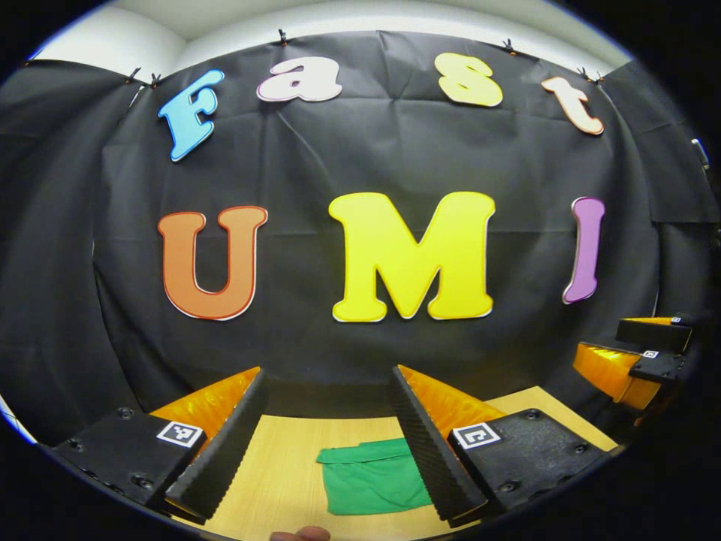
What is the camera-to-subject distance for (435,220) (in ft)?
1.100

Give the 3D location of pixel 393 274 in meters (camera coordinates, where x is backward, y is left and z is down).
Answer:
(-0.343, -0.048, 0.007)

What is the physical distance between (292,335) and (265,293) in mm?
89

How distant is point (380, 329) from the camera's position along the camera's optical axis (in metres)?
0.351

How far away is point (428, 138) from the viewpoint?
0.331 metres

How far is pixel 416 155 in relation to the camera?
13.07 inches

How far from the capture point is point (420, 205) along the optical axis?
0.335m

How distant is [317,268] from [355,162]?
0.645 feet

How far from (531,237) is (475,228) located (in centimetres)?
11.1

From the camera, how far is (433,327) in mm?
349

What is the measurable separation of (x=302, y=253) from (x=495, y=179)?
0.347 metres

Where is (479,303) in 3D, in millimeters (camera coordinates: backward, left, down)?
(-347, -191, 57)

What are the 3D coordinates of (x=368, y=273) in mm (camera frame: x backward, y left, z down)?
(-343, -12, 4)

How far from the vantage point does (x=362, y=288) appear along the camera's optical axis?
345mm

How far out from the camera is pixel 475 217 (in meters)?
0.335

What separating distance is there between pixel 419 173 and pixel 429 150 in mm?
55

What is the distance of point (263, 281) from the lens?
0.352m
